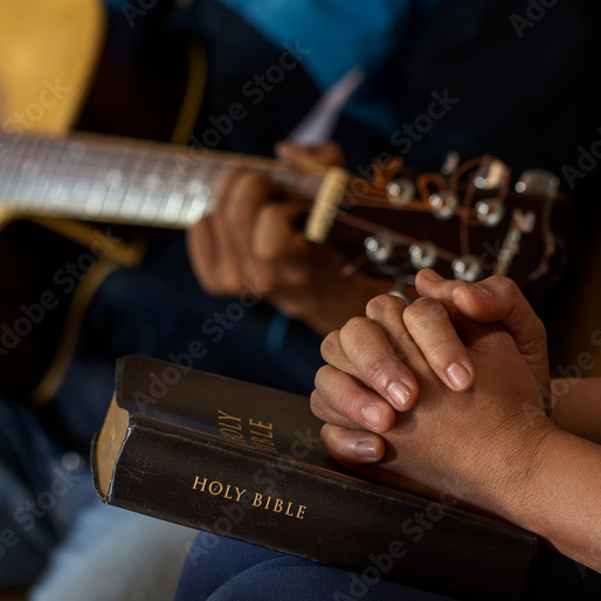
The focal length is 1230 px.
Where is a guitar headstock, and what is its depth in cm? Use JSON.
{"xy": [447, 220], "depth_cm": 87.2}
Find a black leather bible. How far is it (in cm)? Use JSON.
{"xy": [288, 486], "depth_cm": 64.6}
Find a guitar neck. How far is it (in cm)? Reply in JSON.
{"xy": [114, 177], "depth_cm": 113.3}
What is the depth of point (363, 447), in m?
0.668
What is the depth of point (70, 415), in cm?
123.4
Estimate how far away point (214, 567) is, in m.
0.745
